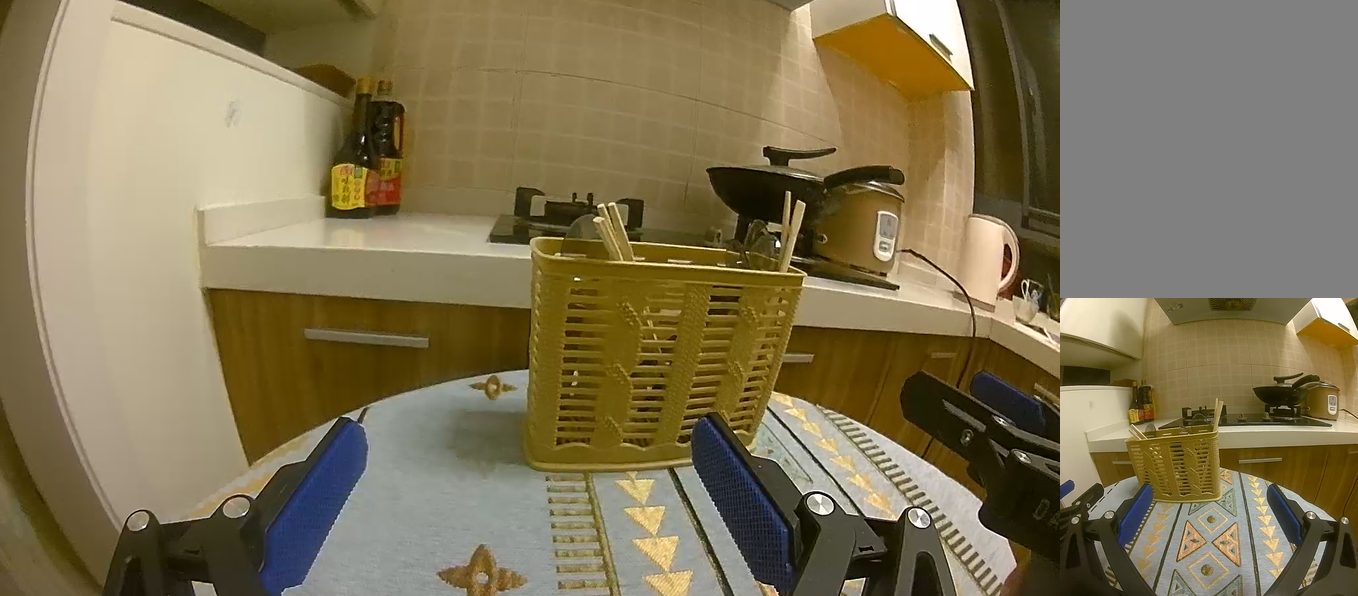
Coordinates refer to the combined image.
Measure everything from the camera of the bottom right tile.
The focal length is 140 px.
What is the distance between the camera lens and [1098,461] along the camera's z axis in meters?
0.48

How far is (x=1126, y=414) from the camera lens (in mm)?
748

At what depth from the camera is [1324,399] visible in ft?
2.00

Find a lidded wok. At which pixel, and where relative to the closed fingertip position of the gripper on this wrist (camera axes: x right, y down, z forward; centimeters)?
[1280, 393], offset (31.5, -27.6, 41.1)

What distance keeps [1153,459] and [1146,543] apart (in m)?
0.15

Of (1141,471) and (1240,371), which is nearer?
(1141,471)

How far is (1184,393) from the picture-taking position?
0.92 m

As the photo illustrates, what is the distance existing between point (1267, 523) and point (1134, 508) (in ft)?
0.71

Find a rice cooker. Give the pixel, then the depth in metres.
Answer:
(1323, 401), 0.619 metres

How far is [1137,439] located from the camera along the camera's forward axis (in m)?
0.24

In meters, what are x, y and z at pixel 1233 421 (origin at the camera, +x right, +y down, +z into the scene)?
(0.091, -0.095, 0.520)

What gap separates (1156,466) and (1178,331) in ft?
3.41

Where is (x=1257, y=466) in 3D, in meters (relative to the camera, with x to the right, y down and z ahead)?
(0.155, 0.063, 0.425)

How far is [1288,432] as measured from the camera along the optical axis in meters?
0.37

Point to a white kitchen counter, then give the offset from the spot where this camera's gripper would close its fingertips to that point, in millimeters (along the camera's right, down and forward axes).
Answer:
(1280, 433), offset (205, -76, 244)

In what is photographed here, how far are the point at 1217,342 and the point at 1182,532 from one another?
1052 millimetres

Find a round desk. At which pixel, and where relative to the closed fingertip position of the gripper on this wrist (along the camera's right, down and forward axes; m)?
(1211, 538), offset (0.001, 0.108, 0.060)

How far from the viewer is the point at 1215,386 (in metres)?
0.89

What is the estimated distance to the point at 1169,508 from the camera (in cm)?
26.4

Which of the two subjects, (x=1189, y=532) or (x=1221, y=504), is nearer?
(x=1189, y=532)
